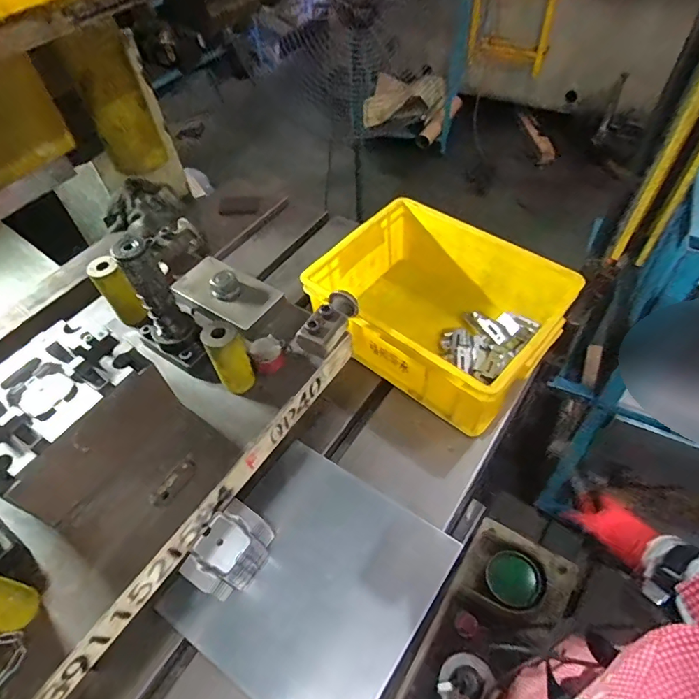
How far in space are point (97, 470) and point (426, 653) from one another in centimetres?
47.8

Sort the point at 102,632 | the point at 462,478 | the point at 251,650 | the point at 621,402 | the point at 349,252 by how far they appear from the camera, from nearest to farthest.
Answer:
the point at 102,632 < the point at 251,650 < the point at 462,478 < the point at 349,252 < the point at 621,402

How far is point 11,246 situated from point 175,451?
0.892 m

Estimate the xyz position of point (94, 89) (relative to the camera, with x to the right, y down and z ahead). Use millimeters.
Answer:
(-163, -166, 295)

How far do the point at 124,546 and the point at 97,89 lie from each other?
0.414 m

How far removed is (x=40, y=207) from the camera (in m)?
1.084

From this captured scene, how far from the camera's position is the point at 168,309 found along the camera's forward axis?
0.554 metres

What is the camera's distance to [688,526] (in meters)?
1.387

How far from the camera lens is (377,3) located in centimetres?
141.6

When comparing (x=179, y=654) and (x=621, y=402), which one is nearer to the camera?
(x=179, y=654)

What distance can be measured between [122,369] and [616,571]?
2.134ft

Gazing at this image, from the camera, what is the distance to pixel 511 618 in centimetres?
63.2

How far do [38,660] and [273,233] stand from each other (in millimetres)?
786

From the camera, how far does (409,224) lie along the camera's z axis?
864 mm

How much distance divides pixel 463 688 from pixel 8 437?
0.594 m

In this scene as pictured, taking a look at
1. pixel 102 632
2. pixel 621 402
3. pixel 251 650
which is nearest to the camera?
pixel 102 632

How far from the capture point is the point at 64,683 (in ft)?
1.416

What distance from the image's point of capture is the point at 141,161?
0.334 meters

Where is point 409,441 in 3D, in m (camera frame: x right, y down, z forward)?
(0.087, 0.133, 0.669)

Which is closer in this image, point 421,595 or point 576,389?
point 421,595

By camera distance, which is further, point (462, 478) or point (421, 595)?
point (462, 478)

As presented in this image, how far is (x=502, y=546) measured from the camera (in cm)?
68.0

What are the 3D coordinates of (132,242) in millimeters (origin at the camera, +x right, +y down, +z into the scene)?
(-233, -115, 498)
